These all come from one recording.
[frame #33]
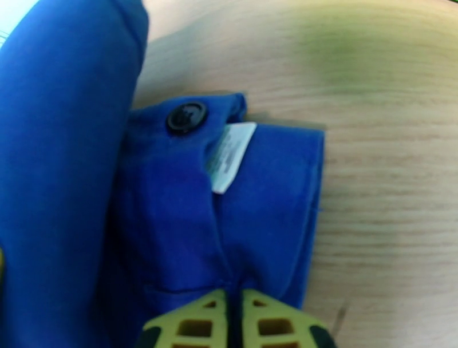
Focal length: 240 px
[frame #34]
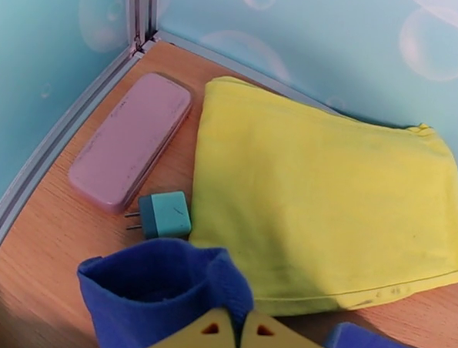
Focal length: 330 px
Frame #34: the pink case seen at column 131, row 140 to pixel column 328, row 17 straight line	27.6 centimetres
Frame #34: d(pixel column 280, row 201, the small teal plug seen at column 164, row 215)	11.5 centimetres
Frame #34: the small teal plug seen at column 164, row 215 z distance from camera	29.8 centimetres
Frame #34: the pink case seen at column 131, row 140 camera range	32.5 centimetres
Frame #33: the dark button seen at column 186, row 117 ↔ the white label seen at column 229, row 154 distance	2.7 centimetres
